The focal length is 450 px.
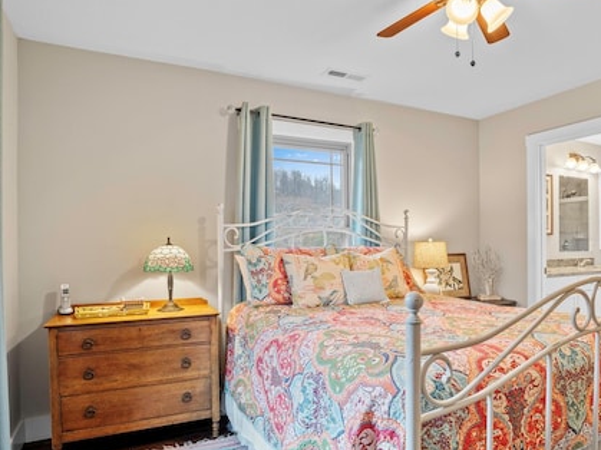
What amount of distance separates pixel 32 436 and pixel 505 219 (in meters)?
4.23

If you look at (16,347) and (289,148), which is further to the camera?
(289,148)

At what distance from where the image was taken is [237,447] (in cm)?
274

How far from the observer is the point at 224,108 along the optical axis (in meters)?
3.64

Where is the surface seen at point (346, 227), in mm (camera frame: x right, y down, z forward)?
(422, 23, 4010)

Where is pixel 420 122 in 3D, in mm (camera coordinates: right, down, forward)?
(1208, -1015, 4426)

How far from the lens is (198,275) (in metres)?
3.48

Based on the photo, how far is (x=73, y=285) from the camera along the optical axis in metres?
3.20

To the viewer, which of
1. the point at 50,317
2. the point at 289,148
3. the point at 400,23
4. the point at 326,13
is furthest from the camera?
the point at 289,148

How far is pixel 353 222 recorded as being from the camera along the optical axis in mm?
3996

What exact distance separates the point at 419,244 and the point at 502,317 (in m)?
1.73

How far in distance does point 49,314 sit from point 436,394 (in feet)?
8.94

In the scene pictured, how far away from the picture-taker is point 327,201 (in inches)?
159

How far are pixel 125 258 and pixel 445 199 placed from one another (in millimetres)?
2981

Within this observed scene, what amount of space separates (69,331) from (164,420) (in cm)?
77

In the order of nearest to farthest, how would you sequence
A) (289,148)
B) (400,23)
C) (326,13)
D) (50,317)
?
(400,23), (326,13), (50,317), (289,148)

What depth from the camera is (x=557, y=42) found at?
2837mm

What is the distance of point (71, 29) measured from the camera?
3.03m

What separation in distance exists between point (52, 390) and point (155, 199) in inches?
54.1

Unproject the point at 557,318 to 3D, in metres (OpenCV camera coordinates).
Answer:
(1.26, 0.46, 2.06)

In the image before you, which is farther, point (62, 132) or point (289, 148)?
point (289, 148)

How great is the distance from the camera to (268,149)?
3.59 meters

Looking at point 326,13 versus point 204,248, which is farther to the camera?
point 204,248
